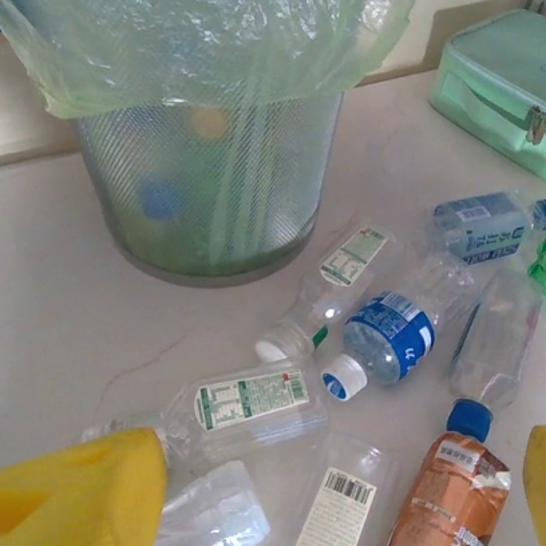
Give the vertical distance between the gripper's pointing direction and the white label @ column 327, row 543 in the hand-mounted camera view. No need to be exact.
Jog 8 in down.

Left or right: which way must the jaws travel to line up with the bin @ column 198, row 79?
I'd say left.

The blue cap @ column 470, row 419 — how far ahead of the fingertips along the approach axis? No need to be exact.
9 in in the pointing direction.

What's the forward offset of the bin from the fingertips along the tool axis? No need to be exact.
10 in or so.

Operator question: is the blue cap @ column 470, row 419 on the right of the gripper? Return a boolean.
true

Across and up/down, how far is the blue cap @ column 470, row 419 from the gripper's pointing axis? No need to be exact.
It's 4 in right and 8 in down.

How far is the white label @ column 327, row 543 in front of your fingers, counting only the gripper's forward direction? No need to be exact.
Looks like 5 in.

